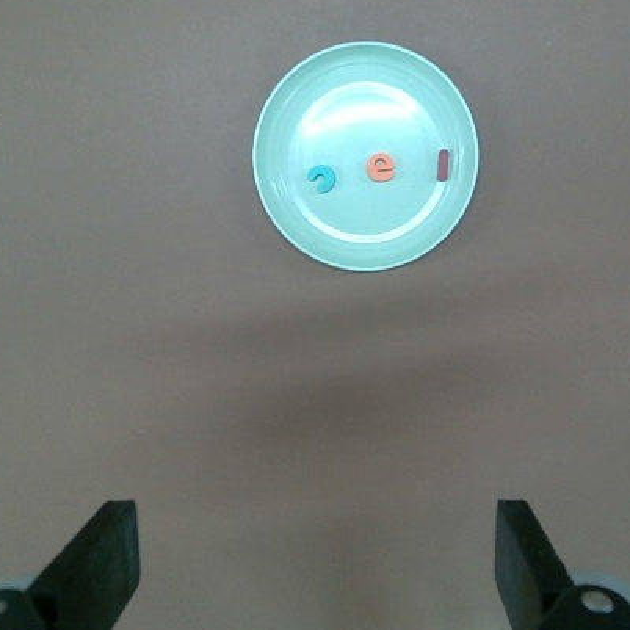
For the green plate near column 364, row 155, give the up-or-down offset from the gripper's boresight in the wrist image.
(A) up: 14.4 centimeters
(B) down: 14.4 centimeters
(A) up: 14.4 centimeters
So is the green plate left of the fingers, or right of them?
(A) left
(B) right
(B) right
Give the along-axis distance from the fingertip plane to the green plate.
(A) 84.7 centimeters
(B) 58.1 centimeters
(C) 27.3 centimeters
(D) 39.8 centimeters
(D) 39.8 centimeters
